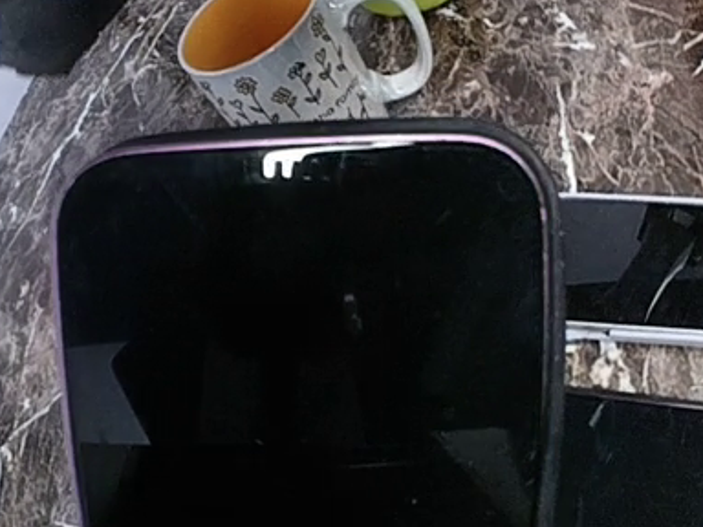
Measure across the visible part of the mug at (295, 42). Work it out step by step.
Physical size ~ 14.0 cm
Edge pixels: (179, 50), (428, 35)
Size in pixels = sqrt((428 - 179)**2 + (50 - 35)**2) = 249 px
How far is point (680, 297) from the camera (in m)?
0.256
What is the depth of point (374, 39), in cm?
45.0
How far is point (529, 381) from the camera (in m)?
0.085
